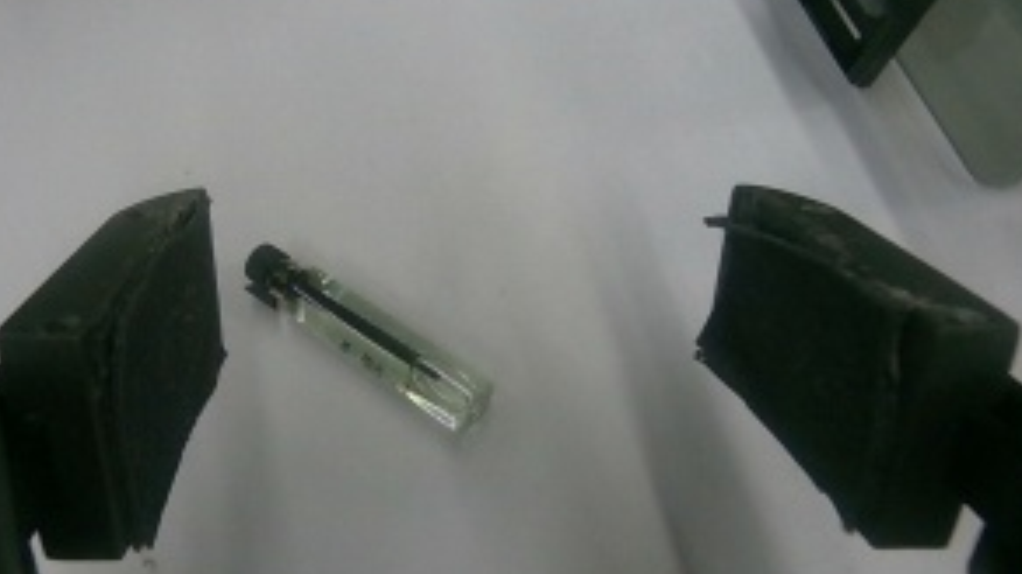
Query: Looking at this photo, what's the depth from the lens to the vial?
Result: Around 13.1cm
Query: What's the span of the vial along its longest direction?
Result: Around 5.2cm
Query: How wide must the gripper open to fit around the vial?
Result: Around 1.0cm
